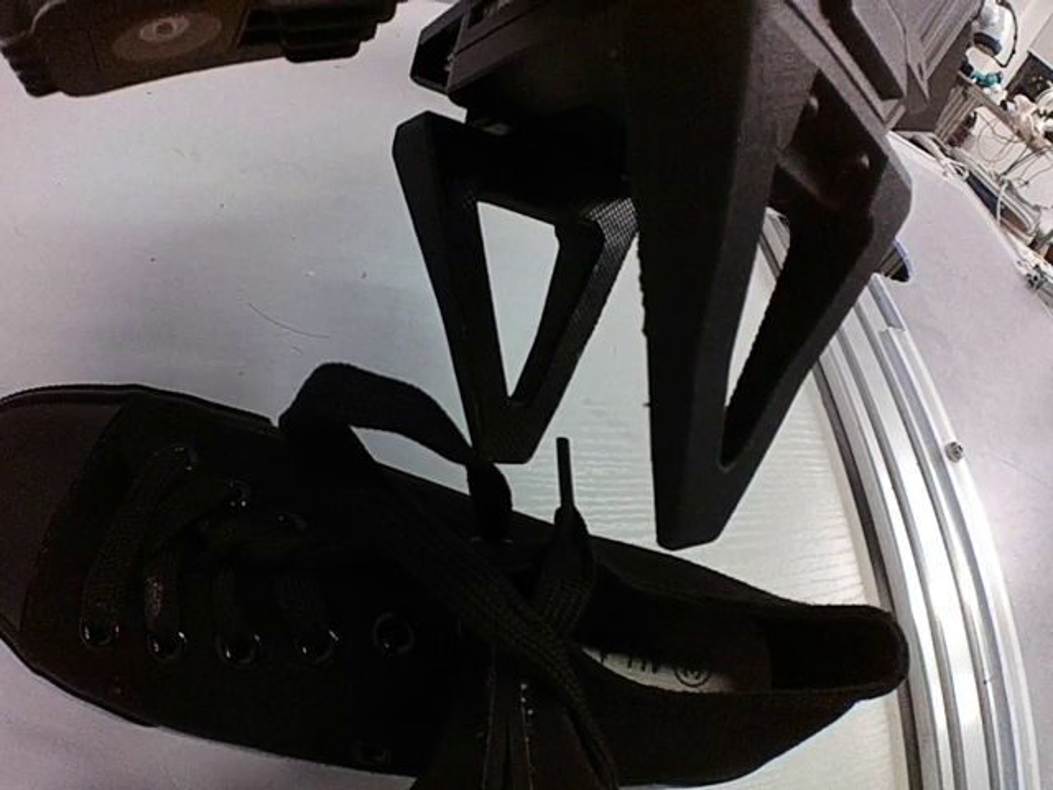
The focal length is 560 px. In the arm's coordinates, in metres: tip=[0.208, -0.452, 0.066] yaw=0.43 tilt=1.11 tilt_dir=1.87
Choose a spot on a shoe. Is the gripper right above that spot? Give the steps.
Shoe: at (221, 575)
Spot straight below the gripper: (460, 696)
Offset right in the image ≈ -0.059 m
Offset up in the image ≈ 0.014 m
Image right, in the arm's axes = (cos(yaw), sin(yaw)) = (cos(0.43), sin(0.43)) = (0.909, 0.417)
Image up, in the arm's axes = (-sin(yaw), cos(yaw)) = (-0.417, 0.909)
Move = offset right × image right + offset up × image up = -0.059 × (0.909, 0.417) + 0.014 × (-0.417, 0.909) = (-0.059, -0.012) m
New position = tip + move = (0.208, -0.452) + (-0.059, -0.012) = (0.149, -0.464) m
Length of the move = √((-0.059)² + (-0.012)²) = 0.060 m
Lined up (within 0.02 m)? 0.060 ≥ 0.02, so no
